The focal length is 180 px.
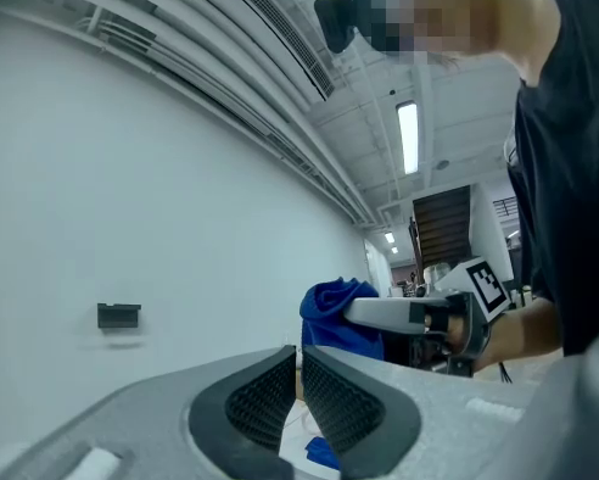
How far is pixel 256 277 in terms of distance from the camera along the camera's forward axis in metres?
1.278

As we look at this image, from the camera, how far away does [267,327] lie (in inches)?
47.76

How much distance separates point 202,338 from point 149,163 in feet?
3.235

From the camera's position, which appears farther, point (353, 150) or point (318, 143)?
point (353, 150)

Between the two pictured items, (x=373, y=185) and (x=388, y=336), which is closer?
(x=388, y=336)

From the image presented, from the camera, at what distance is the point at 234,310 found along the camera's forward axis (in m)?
1.039

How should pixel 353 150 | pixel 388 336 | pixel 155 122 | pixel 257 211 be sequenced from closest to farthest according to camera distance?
1. pixel 388 336
2. pixel 155 122
3. pixel 257 211
4. pixel 353 150

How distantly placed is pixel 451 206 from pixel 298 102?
146.41 inches

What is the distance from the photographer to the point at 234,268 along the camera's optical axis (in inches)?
44.91

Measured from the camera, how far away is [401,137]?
166.9cm

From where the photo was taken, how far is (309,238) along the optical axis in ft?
7.040

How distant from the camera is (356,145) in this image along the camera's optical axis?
222.2 cm

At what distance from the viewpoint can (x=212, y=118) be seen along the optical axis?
1297 mm

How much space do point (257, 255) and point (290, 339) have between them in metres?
0.665

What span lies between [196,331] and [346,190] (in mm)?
2567

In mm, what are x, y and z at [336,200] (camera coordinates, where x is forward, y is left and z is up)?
(2782, -567, 615)

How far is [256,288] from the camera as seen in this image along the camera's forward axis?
1.247m

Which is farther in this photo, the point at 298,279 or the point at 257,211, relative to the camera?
the point at 298,279

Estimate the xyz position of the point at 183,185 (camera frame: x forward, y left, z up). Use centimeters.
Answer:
(98.2, 68.8, 33.2)

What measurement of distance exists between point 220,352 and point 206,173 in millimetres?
1129

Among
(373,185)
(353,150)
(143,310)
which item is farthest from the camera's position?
(373,185)

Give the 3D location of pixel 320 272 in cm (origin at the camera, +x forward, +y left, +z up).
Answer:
(213.6, -25.1, -38.1)

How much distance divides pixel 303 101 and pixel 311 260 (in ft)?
5.038
